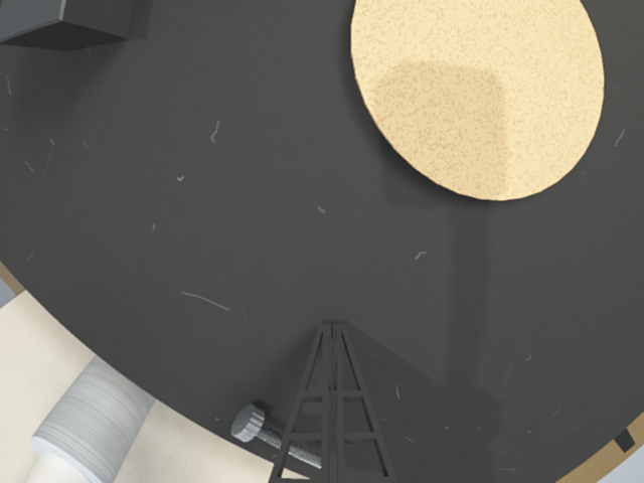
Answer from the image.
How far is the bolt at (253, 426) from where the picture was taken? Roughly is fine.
5 in
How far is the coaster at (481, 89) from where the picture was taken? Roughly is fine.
4 in
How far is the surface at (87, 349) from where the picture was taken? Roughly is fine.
15 in
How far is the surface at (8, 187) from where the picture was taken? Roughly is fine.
4 in
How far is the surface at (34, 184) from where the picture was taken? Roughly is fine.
4 in
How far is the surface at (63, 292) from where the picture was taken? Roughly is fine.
5 in
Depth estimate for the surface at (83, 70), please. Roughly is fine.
4 in
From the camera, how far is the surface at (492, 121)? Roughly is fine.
4 in
